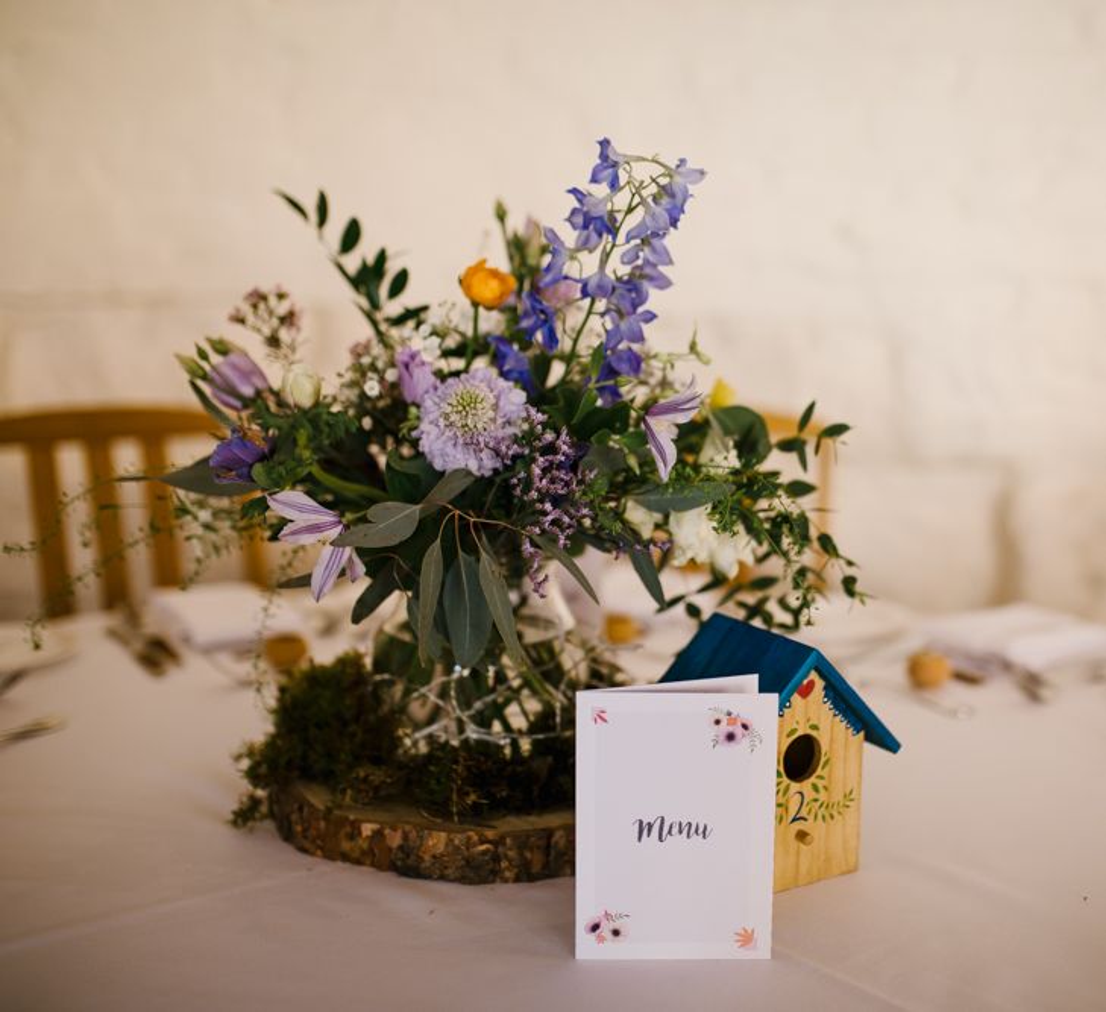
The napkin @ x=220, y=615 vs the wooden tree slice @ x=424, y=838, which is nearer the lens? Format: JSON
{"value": "wooden tree slice"}
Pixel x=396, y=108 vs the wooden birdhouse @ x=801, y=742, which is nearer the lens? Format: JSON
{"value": "wooden birdhouse @ x=801, y=742"}
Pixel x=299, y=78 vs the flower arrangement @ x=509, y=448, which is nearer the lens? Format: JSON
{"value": "flower arrangement @ x=509, y=448"}
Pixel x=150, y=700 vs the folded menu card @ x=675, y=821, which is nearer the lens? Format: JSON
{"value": "folded menu card @ x=675, y=821"}
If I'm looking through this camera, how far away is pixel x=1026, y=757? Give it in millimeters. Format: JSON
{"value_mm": 1113}
